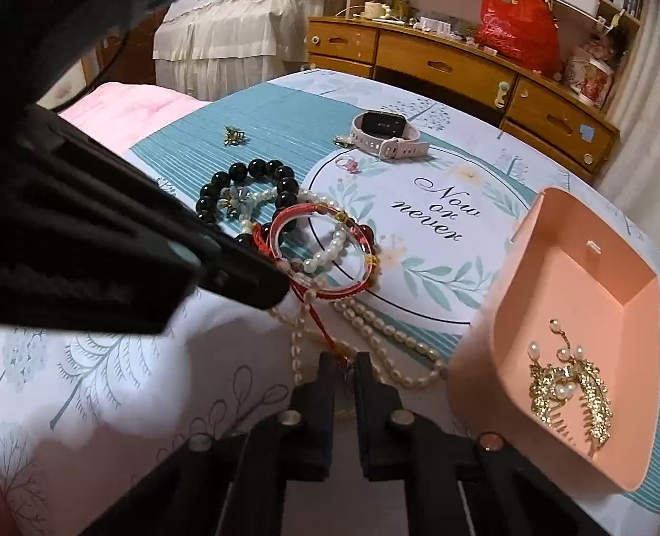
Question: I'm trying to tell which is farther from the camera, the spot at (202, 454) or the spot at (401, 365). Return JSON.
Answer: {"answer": "spot at (401, 365)"}

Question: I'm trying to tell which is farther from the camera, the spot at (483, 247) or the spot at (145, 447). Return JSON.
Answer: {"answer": "spot at (483, 247)"}

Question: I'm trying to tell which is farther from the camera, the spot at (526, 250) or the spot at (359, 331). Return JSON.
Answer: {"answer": "spot at (526, 250)"}

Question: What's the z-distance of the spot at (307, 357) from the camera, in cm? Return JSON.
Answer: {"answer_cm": 13.3}

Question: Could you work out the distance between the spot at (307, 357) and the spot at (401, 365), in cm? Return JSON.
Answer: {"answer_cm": 4.5}

